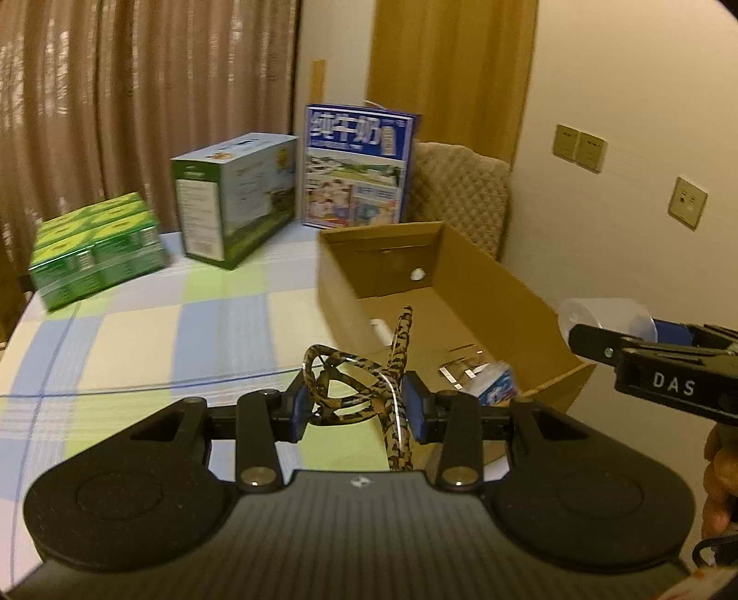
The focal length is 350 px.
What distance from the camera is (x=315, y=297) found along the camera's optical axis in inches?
21.68

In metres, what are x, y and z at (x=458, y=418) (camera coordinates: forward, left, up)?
(0.084, -0.026, -0.033)

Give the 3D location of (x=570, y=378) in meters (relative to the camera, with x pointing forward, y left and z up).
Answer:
(0.270, -0.195, -0.078)

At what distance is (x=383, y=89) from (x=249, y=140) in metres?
0.32

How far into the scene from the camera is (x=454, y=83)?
0.72 m

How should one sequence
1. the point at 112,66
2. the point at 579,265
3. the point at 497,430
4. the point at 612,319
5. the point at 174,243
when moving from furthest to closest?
the point at 112,66 → the point at 579,265 → the point at 174,243 → the point at 612,319 → the point at 497,430

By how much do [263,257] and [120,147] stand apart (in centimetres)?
106.2

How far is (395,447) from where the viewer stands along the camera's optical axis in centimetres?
12.2

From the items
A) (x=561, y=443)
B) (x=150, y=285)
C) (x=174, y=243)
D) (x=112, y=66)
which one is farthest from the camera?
(x=112, y=66)

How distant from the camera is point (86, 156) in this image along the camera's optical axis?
3.473ft

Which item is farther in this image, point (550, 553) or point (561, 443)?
point (561, 443)

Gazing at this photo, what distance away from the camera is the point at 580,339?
0.542 ft

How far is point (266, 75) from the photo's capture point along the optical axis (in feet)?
4.04

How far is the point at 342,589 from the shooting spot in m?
0.04

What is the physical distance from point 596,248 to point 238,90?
139.2cm

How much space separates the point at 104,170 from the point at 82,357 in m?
1.18

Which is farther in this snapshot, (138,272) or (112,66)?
(112,66)

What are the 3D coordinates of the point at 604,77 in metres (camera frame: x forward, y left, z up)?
(0.550, -0.591, 0.523)

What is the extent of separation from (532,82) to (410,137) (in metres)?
0.54

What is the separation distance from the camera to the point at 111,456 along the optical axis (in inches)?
2.13

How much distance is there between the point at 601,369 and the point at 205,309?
3.030 feet

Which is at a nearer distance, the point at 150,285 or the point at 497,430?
the point at 497,430

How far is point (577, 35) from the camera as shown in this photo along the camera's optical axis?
56.4 cm
